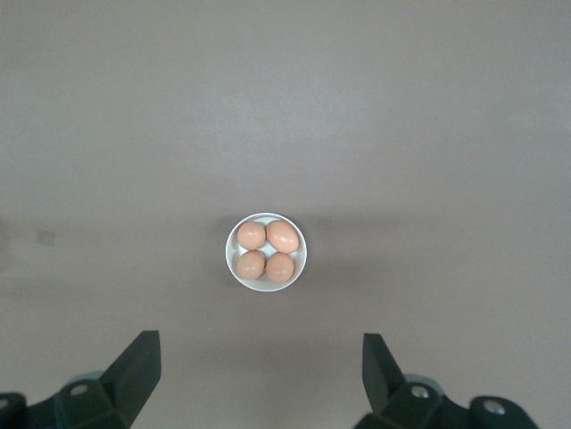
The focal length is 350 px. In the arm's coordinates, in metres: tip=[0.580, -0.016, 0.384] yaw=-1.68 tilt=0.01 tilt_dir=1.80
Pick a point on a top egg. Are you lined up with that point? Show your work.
Top egg: at (251, 232)
Spot straight below the gripper: (280, 228)
Gap right in the image ≈ -0.042 m
Gap up in the image ≈ -0.005 m
Image right, in the arm's axes = (cos(yaw), sin(yaw)) = (cos(-1.68), sin(-1.68)) = (-0.109, -0.994)
Image up, in the arm's axes = (-sin(yaw), cos(yaw)) = (0.994, -0.109)
Move = gap right * image right + gap up * image up = -0.042 * (-0.109, -0.994) + (-0.005) * (0.994, -0.109) = (0.000, 0.042) m
New position = tip + move = (0.580, -0.016) + (0.000, 0.042) = (0.580, 0.026) m
Distance to move = sqrt(0.000^2 + 0.042^2) = 0.042 m
Lined up (within 0.02 m)? 0.042 >= 0.02, so no
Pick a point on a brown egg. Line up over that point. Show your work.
Brown egg: at (282, 236)
Spot straight below the gripper: (280, 228)
Gap right in the image ≈ 0.003 m
Gap up in the image ≈ -0.012 m
Image right, in the arm's axes = (cos(yaw), sin(yaw)) = (cos(-1.68), sin(-1.68)) = (-0.109, -0.994)
Image up, in the arm's axes = (-sin(yaw), cos(yaw)) = (0.994, -0.109)
Move = gap right * image right + gap up * image up = 0.003 * (-0.109, -0.994) + (-0.012) * (0.994, -0.109) = (-0.012, -0.002) m
New position = tip + move = (0.580, -0.016) + (-0.012, -0.002) = (0.568, -0.018) m
Distance to move = sqrt((-0.012)^2 + (-0.002)^2) = 0.012 m
Lined up before the move (within 0.02 m)? 0.012 < 0.02, so yes
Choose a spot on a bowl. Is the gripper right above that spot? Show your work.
Bowl: at (262, 283)
Spot straight below the gripper: (280, 228)
Gap right in the image ≈ -0.028 m
Gap up in the image ≈ -0.085 m
Image right, in the arm's axes = (cos(yaw), sin(yaw)) = (cos(-1.68), sin(-1.68)) = (-0.109, -0.994)
Image up, in the arm's axes = (-sin(yaw), cos(yaw)) = (0.994, -0.109)
Move = gap right * image right + gap up * image up = -0.028 * (-0.109, -0.994) + (-0.085) * (0.994, -0.109) = (-0.081, 0.037) m
New position = tip + move = (0.580, -0.016) + (-0.081, 0.037) = (0.499, 0.021) m
Distance to move = sqrt((-0.081)^2 + 0.037^2) = 0.089 m
Lined up (within 0.02 m)? 0.089 >= 0.02, so no
